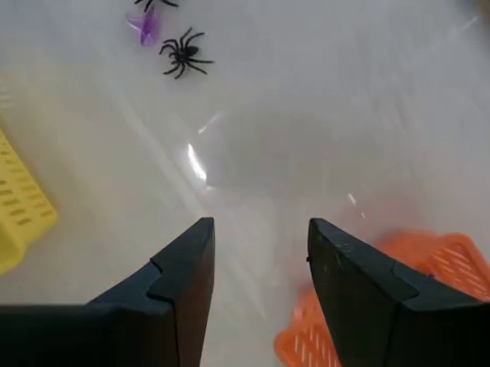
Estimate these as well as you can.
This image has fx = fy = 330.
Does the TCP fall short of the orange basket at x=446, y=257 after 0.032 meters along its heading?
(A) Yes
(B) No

(A)

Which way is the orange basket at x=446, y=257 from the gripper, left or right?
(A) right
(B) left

(A)

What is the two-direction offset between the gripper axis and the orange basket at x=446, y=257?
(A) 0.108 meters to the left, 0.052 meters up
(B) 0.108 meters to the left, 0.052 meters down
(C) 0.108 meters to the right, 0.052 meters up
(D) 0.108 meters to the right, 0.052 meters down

(D)

